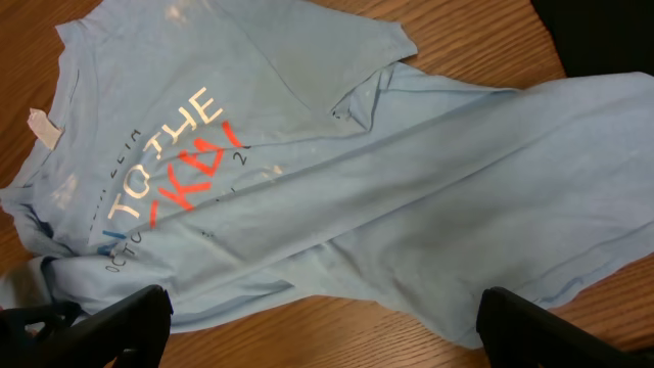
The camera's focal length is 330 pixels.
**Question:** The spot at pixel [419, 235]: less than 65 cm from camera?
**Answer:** yep

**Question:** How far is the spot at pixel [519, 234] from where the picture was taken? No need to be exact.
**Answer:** 29 cm

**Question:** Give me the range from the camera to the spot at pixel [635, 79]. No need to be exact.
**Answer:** 25 cm

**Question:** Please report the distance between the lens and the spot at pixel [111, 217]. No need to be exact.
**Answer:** 37 cm

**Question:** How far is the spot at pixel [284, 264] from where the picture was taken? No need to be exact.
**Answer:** 34 cm

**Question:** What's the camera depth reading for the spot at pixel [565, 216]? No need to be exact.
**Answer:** 28 cm

